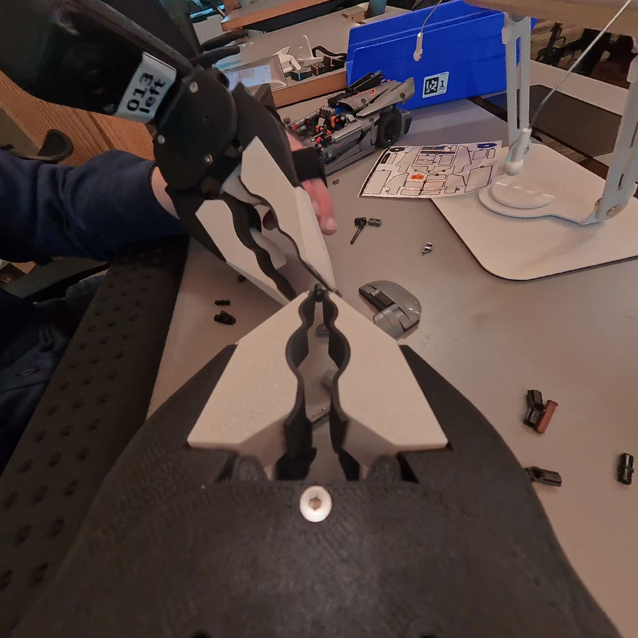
In this image, the depth of the spot at column 48, row 511 is roughly 7.0 inches.
In this image, the depth of the spot at column 272, row 195 is roughly 6.6 inches.
In this image, the depth of the spot at column 428, row 51 is roughly 17.3 inches.
